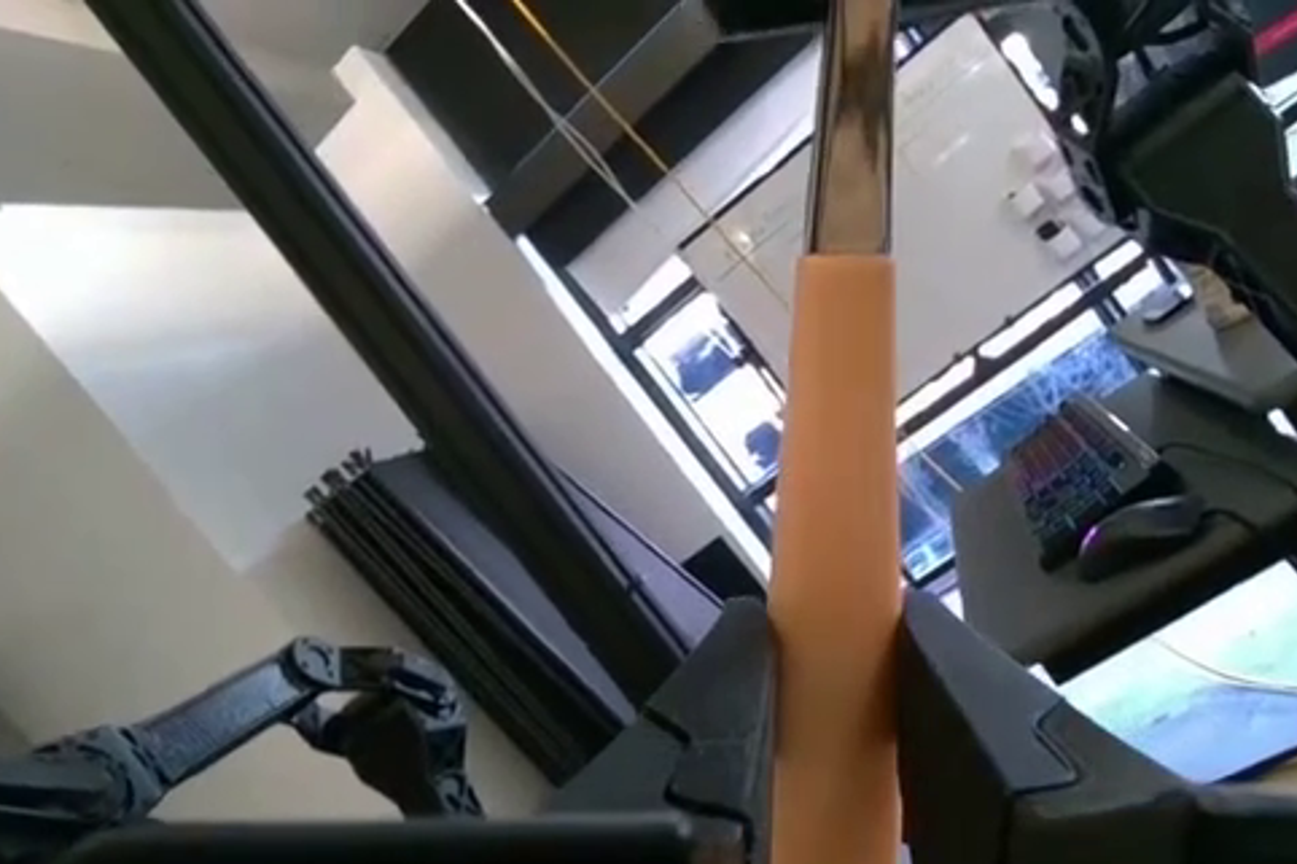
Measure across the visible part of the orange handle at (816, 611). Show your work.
Physical size ≈ 1.5 cm
Opposite edges: (770, 611), (899, 612)
Size in pixels = √((899 - 770)² + (612 - 611)²) = 129 px
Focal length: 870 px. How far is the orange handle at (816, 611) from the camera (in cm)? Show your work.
Distance = focal length · physical size / size in pixels = 870 · 1.5 / 129 = 10.1 cm
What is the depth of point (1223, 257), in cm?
40.8
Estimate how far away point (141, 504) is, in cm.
236.0
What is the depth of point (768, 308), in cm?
315.4
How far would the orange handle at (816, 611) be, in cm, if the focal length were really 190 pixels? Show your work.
Distance = focal length · physical size / size in pixels = 190 · 1.5 / 129 = 2.2 cm
